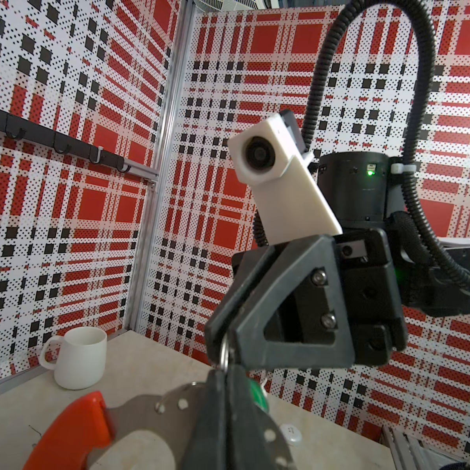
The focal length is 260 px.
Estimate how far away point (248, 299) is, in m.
0.115
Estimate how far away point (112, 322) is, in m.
0.808
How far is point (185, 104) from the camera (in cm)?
81.1
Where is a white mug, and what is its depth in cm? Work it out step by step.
Pixel: (78, 367)
Edges: (38, 356), (105, 359)
Apparent span = sqrt((105 - 38)**2 + (359 - 356)**2) = 67 px
Actual span ~ 14.8 cm
Depth = focal length * actual span / apparent span = 260 * 14.8 / 67 = 57.4 cm
